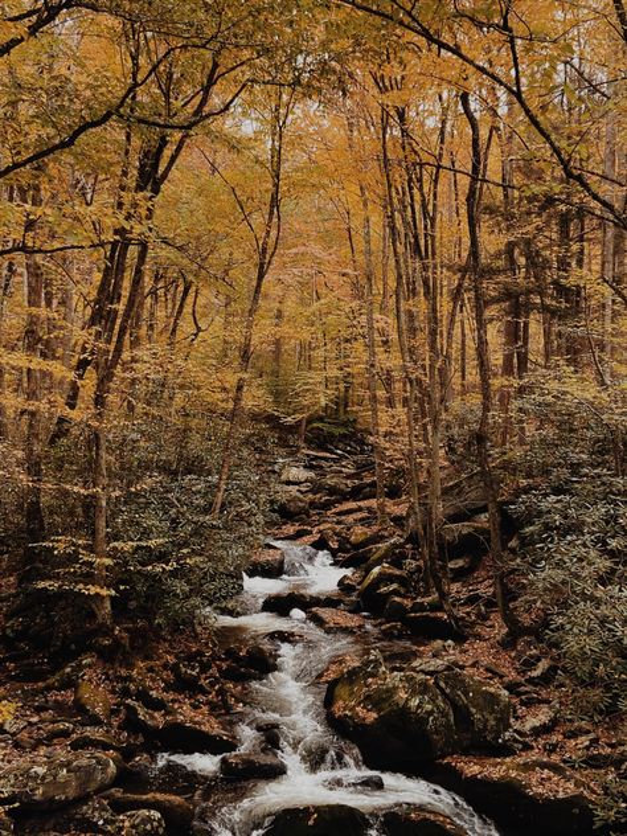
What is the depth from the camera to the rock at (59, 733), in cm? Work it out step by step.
Opposite edges: (44, 734), (74, 728)
Real size parallel to the image plane ≈ 36.5 cm
Size in the image = √((74 - 44)² + (734 - 728)²) = 31 px
Focal length ≈ 520 px
Distance = focal length × real size / size in the image = 520 × 36.5 / 31 = 612.3 cm
